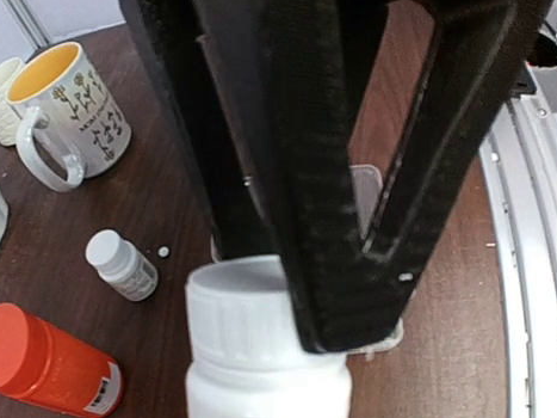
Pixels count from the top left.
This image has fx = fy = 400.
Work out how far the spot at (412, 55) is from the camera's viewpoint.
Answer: ~40.7 centimetres
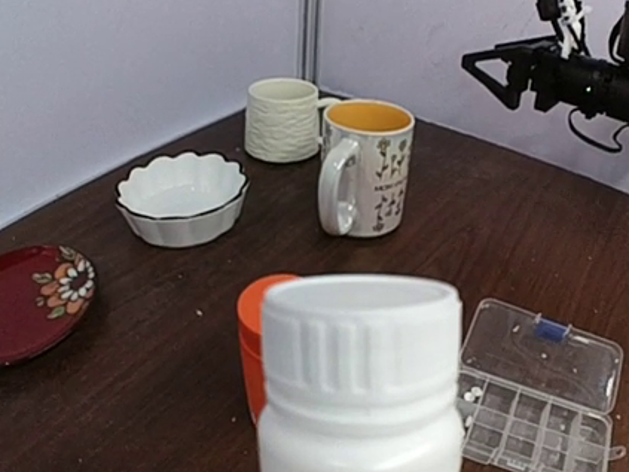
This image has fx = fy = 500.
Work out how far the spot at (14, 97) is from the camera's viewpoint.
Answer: ~50.0 centimetres
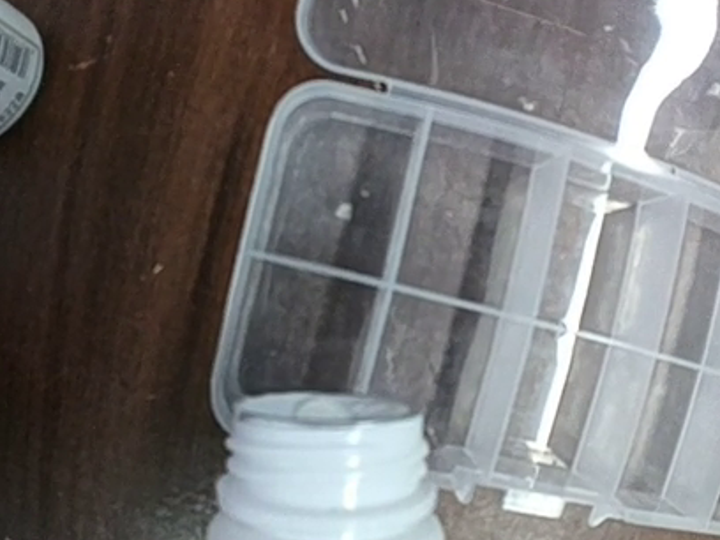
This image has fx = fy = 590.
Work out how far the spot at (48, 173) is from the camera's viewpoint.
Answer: ~11.6 centimetres
